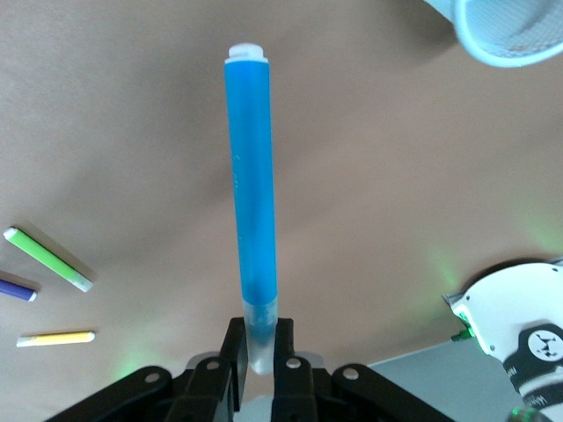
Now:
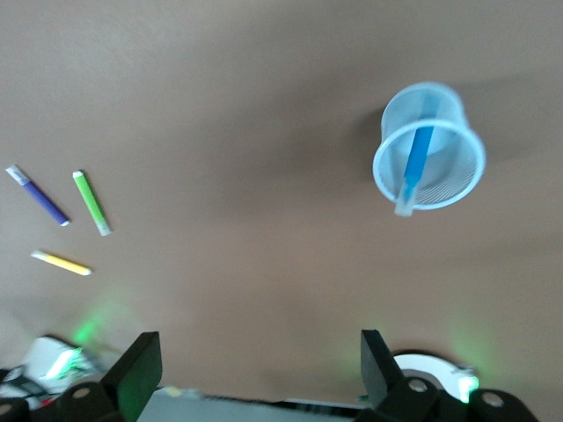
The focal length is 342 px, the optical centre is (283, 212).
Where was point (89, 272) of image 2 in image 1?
[93, 336]
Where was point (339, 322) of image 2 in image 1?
[404, 269]
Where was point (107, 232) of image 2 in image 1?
[89, 285]
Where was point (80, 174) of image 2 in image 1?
[14, 231]
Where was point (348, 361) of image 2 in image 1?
[423, 306]
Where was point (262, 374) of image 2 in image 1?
[330, 355]
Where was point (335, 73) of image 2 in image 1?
out of view
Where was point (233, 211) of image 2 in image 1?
[232, 195]
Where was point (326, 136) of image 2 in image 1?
[327, 29]
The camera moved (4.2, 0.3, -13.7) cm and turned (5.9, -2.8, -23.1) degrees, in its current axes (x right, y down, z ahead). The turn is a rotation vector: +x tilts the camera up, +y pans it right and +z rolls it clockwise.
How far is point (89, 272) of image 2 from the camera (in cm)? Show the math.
Same point in image 1: (93, 336)
Lens distortion: small
Without the rotation = (93, 336) rotated by (-5.9, 2.8, 23.1) degrees = (69, 289)
Parallax in x = 69 - 89 = -20 px
Pixels from centre = 69 - 283 = -214 px
Depth = (focal length · move right - pixels from centre · move ahead) / parallax = (342 · 4.2 - (-214) · (-13.7)) / (-20) = (1436.4 - 2931.8) / (-20) = -1495.4 / (-20) = 74.8 cm
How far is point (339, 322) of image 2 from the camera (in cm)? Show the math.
Same point in image 1: (404, 269)
Lens distortion: small
Without the rotation = (404, 269) rotated by (-5.9, 2.8, 23.1) degrees = (386, 355)
Parallax in x = 386 - 339 = 47 px
Pixels from centre = 386 - 283 = 103 px
Depth = (focal length · move right - pixels from centre · move ahead) / parallax = (342 · 4.2 - 103 · (-13.7)) / 47 = (1436.4 - (-1411.1)) / 47 = 2847.5 / 47 = 60.6 cm
